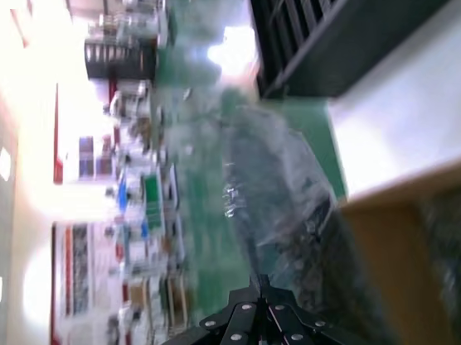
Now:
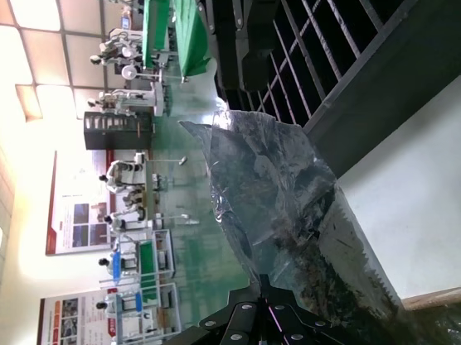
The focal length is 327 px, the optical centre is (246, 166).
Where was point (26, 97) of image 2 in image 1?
[21, 21]
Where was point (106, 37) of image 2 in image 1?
out of view
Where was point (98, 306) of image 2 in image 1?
[106, 233]
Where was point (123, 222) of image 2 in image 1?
[127, 154]
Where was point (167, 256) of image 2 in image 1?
[171, 188]
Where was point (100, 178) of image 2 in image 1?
[104, 108]
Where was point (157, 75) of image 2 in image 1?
[160, 0]
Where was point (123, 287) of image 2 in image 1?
[129, 217]
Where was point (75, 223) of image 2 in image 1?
[80, 154]
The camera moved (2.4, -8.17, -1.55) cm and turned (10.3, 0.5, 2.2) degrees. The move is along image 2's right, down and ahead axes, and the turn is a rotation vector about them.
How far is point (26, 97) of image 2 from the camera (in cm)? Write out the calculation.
Match in image 1: (21, 21)
Lens distortion: small
Corrected for the turn = (21, 21) rotated by (-10.3, -0.5, -2.2) degrees = (26, 94)
Disparity in y = 94 - 97 = -3 px, too small to triangulate
Estimated depth ≈ 761.2 cm
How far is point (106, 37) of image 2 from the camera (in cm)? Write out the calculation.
Match in image 1: out of view, so can't triangulate
Estimated depth ≈ 686.2 cm
